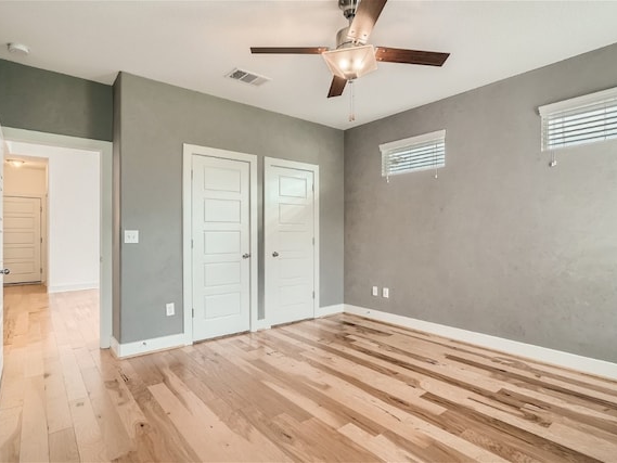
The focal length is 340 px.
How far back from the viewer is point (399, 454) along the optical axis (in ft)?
5.93

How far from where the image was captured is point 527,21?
8.21 ft

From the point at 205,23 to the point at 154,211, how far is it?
1.80m

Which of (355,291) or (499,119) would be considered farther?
(355,291)

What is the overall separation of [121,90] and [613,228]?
4507 mm

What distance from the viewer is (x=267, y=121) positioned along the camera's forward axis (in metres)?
4.27

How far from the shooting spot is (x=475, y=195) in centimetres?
367

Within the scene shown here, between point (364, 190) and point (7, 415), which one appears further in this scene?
point (364, 190)

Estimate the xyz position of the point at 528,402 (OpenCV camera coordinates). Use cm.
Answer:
(154, 120, 240)

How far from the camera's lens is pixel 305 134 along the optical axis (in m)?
4.68

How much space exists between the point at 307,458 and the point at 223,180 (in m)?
2.91

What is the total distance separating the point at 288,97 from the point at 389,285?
2.67m

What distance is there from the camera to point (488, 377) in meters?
2.80

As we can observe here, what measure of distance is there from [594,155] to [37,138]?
4949 mm

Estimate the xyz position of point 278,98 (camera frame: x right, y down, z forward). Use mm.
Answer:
(-353, -1540, 3881)

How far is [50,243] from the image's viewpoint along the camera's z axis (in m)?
6.96

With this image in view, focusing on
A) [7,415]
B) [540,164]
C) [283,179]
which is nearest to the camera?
[7,415]

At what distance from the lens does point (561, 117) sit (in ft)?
10.2

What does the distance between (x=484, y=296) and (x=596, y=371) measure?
103 cm

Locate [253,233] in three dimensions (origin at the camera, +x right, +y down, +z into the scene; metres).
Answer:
(-0.68, 0.03, 4.09)

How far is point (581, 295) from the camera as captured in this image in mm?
2982

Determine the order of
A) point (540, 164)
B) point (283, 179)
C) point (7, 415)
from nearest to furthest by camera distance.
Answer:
1. point (7, 415)
2. point (540, 164)
3. point (283, 179)

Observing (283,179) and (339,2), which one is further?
(283,179)
